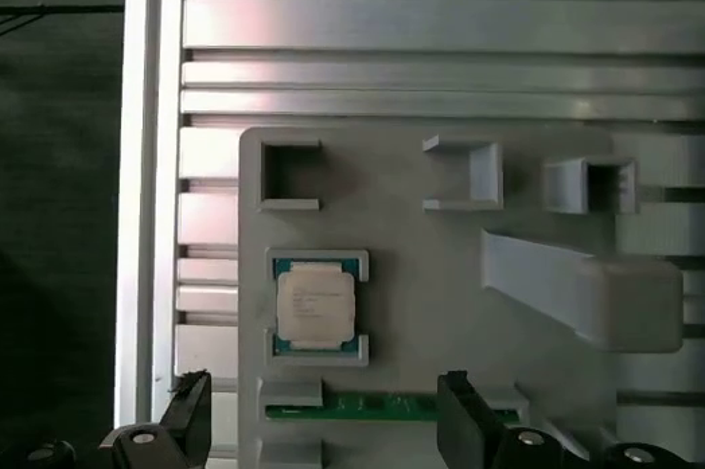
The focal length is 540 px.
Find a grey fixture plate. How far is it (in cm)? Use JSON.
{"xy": [401, 254], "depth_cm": 31.0}
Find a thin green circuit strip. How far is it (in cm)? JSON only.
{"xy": [388, 403], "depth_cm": 29.6}
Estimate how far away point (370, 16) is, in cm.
32.1
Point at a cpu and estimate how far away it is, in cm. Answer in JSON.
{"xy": [314, 305], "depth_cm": 29.6}
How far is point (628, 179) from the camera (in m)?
0.269
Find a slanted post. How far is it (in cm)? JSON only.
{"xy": [576, 285], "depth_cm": 18.3}
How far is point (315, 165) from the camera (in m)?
0.314
